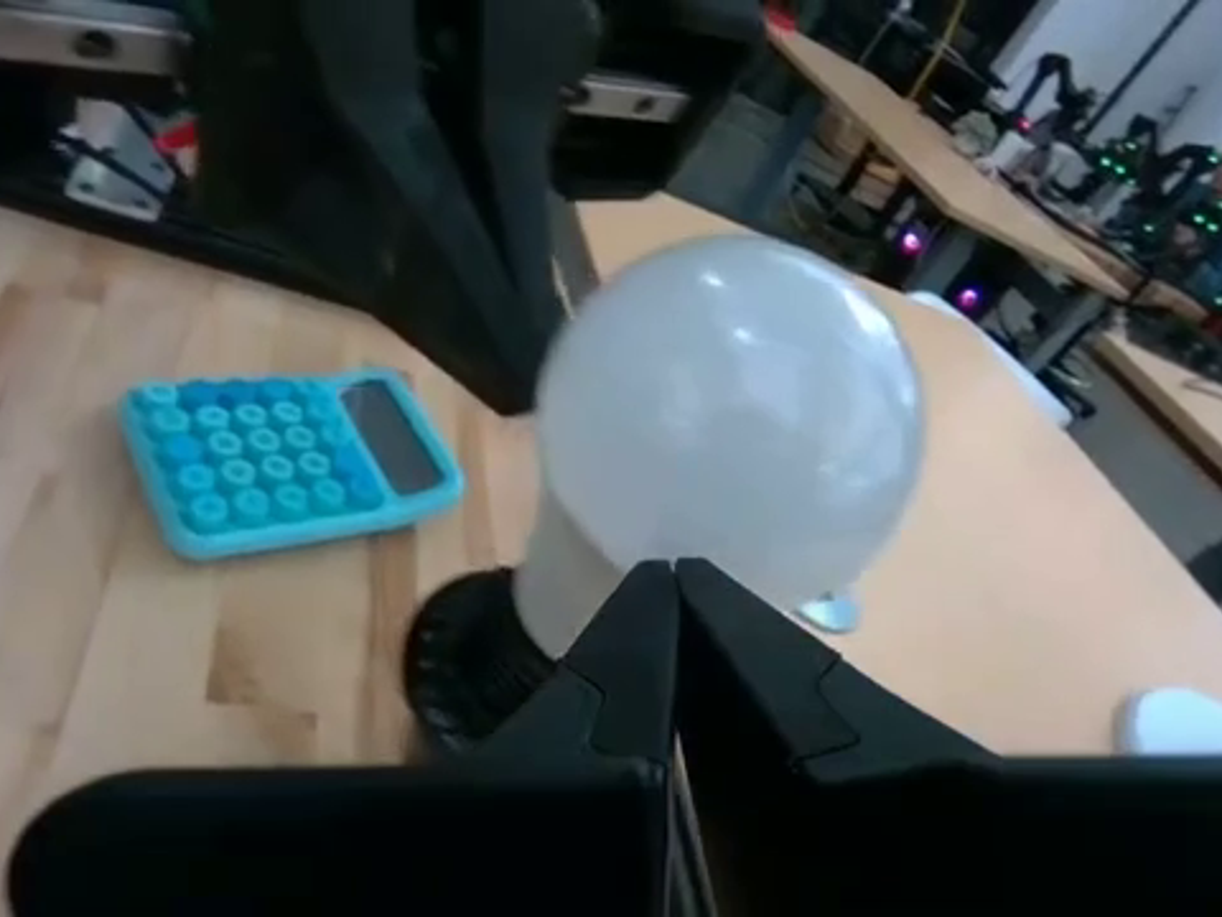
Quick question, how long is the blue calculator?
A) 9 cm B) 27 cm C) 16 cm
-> C)
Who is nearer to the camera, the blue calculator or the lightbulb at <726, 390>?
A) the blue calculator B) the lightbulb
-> B)
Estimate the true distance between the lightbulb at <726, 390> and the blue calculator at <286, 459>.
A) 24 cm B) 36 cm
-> B)
